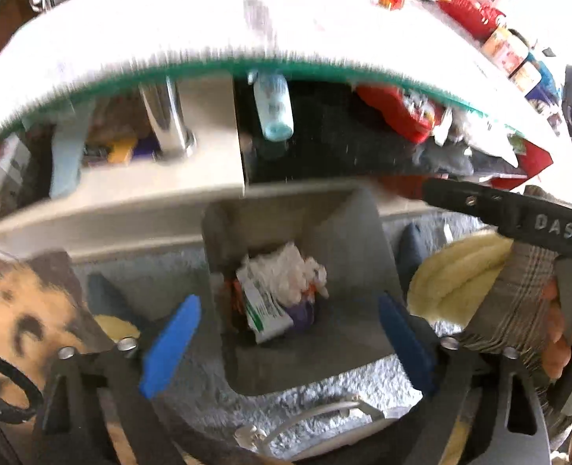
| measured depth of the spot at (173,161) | 0.246m. |
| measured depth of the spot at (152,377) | 0.066m. |
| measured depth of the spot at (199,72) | 0.098m. |
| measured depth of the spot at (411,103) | 0.315m. |
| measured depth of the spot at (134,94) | 0.244m. |
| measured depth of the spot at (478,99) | 0.145m. |
